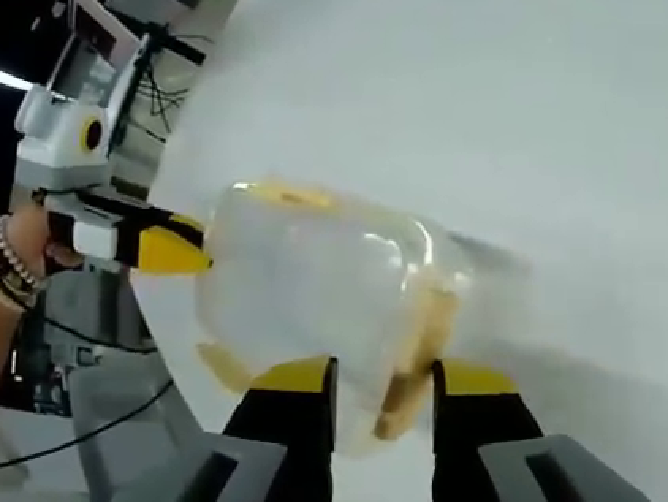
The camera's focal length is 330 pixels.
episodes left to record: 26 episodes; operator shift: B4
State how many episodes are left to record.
There are 26 episodes left to record.
Depth to the spot at 136,433, please. [cm]
around 194.8 centimeters
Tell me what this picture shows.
A gripper's two black and yellow fingers are at a clear plastic container on a white table, while a hand wearing bracelets holds another yellow-tipped gripper on the left, with cables and equipment in the background.
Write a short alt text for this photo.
Yellow-tipped grippers reach toward a clear plastic container on a white table.
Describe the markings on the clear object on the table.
Tan or yellowish patches around its edges
